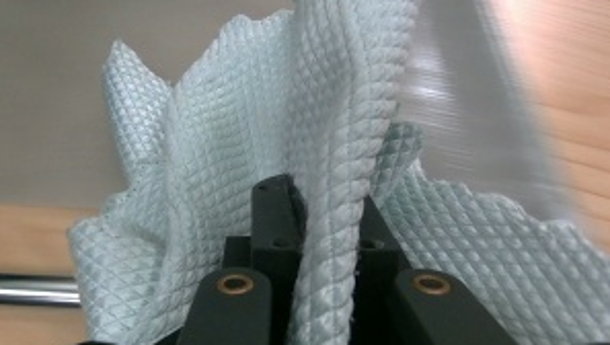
(1) Distance to pixel 463,263 exceeds distance to pixel 434,329 by how much?
Solution: Pixel 463,263 sits deeper in the scene than pixel 434,329, by 3.1 centimeters.
(2) Depth estimate for pixel 346,144, please.
Solution: The image puts pixel 346,144 at a depth of 8.6 centimeters.
(3) i need the depth for pixel 561,101
Solution: The camera sees pixel 561,101 at a depth of 16.8 centimeters.
(4) Quick one: depth of pixel 459,132?
Solution: From the look of it, pixel 459,132 is 15.4 centimeters from the camera.
(5) Determine whether pixel 270,31 is located at a distance greater than 20 centimeters from the camera.
Solution: no
